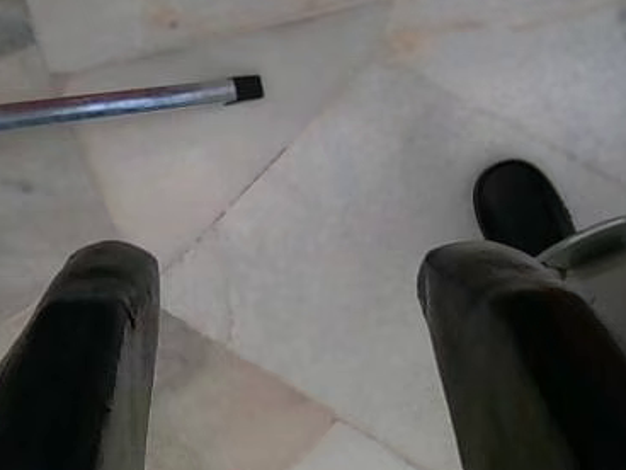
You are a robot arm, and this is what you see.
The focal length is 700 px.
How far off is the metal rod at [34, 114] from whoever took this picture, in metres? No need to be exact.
Estimated at 0.49 metres.
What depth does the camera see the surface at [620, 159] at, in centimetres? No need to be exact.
It's roughly 62 centimetres from the lens.
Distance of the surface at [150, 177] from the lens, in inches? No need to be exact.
26 inches or so.
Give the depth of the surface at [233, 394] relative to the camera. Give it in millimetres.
692 millimetres.
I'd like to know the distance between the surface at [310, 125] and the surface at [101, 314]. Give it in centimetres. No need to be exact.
Best guess: 58 centimetres.
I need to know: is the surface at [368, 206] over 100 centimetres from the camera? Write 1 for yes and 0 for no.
0
